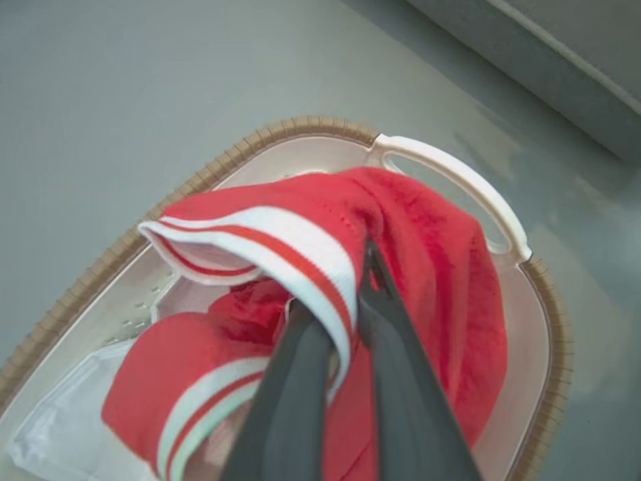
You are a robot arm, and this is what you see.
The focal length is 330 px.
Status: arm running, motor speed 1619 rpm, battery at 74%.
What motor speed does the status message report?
The reported motor speed is 1619 rpm.
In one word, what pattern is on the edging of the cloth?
Striped
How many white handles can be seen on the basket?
One white handle can be seen on the basket.
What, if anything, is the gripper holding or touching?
A red garment with white trim
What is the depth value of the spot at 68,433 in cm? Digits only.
18.8
